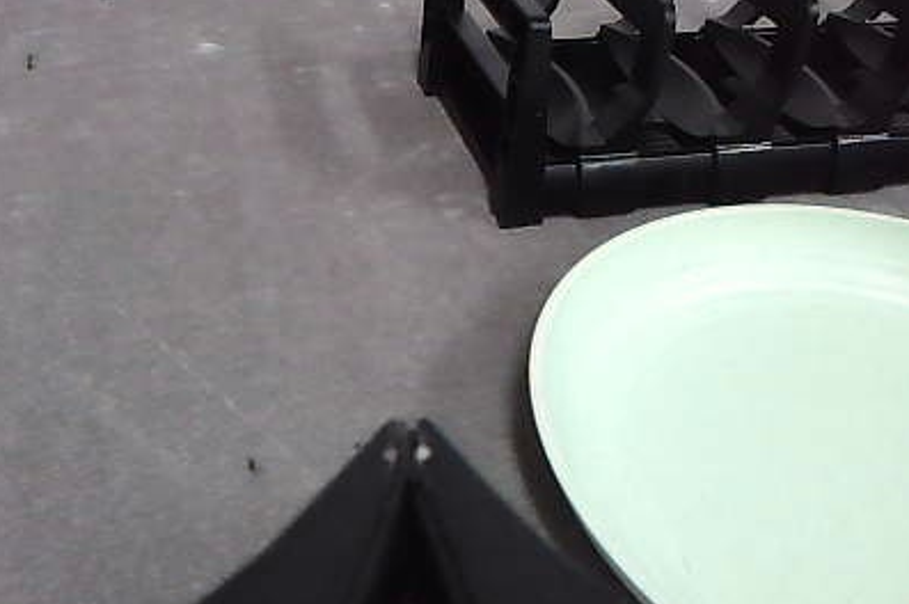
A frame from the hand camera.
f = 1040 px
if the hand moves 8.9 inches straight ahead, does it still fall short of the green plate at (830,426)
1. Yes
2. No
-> 2. No
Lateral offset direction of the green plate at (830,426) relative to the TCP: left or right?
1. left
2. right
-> 2. right
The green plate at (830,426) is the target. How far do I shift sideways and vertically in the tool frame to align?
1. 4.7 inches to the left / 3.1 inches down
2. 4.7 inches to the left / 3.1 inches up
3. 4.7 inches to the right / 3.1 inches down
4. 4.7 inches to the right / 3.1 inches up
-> 3. 4.7 inches to the right / 3.1 inches down
